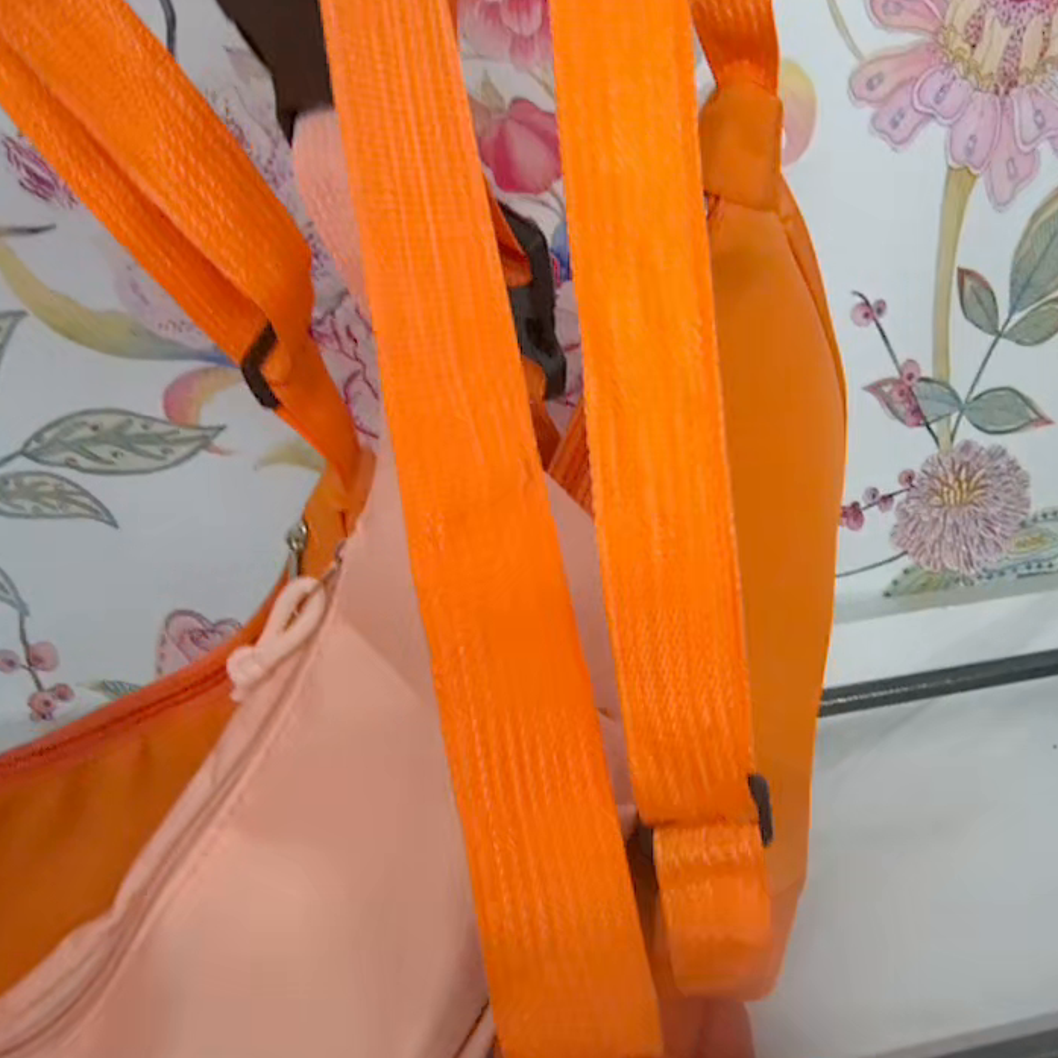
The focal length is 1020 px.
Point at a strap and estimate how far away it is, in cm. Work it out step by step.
Location: (75, 70)
Edges: (8, 111), (128, 10)
Size in the image = √((128 - 8)² + (111 - 10)²) = 157 px
True size ≈ 3.7 cm
Distance = focal length · true size / size in the image = 1020 · 3.7 / 157 = 24.0 cm
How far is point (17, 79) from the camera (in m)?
0.234
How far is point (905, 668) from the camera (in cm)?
55.7
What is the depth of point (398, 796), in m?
0.278
